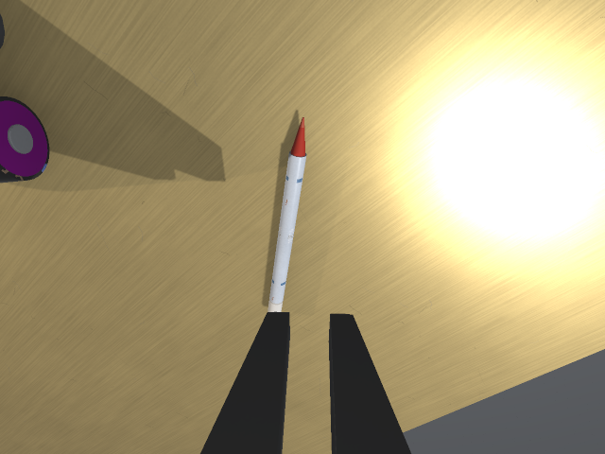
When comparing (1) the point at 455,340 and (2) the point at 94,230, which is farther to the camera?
(1) the point at 455,340

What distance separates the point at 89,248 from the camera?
0.204m

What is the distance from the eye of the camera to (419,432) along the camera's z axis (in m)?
1.458

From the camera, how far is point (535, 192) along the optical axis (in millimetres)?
175

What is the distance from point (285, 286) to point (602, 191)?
15.8 centimetres

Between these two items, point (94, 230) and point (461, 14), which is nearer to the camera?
point (461, 14)

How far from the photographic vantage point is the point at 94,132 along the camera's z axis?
0.553 feet

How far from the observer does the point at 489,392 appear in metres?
0.257

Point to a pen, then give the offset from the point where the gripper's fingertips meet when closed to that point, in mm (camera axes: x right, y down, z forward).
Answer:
[287, 218], offset (-9, -37, 49)

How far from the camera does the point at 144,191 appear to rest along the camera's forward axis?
184 millimetres

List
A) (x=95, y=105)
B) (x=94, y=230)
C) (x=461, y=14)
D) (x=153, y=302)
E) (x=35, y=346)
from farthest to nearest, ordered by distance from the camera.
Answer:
1. (x=35, y=346)
2. (x=153, y=302)
3. (x=94, y=230)
4. (x=95, y=105)
5. (x=461, y=14)

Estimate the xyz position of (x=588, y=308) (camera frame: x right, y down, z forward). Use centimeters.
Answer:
(15.9, 4.5, 21.3)

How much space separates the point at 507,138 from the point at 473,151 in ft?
0.046

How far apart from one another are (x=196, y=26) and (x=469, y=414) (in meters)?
1.583

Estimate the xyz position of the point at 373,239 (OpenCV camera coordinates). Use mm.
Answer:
(36, 6, 193)

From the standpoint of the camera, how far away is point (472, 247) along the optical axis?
7.61 inches

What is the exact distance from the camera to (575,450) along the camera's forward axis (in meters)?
1.479

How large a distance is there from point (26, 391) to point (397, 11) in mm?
339
